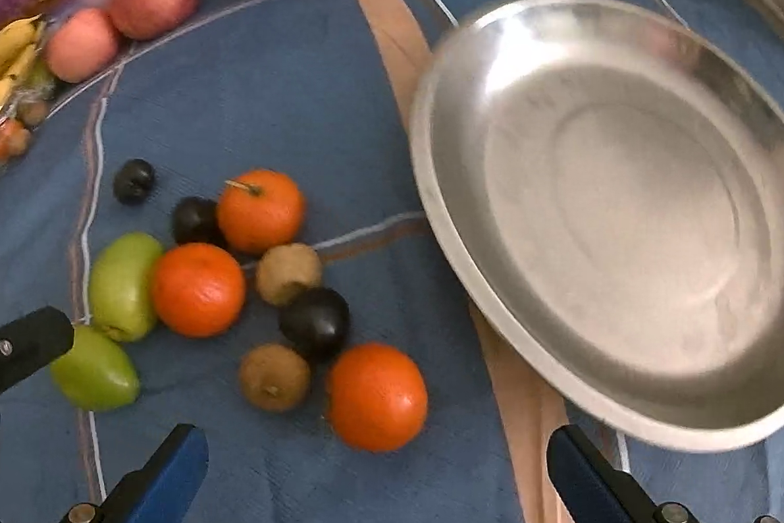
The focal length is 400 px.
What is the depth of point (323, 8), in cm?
20.0
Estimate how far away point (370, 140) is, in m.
0.171
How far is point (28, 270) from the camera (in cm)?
19.3
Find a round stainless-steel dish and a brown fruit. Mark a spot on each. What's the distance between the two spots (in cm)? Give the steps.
Round stainless-steel dish: at (619, 197), depth ~ 15.1 cm
Brown fruit: at (272, 375), depth ~ 13.4 cm
Gap across the image ~ 16.1 cm
Depth gap = 15.1 - 13.4 = 1.7 cm
Distance = sqrt(gap across the image**2 + depth gap**2) = sqrt(16.1**2 + 1.7**2) = 16.2 cm
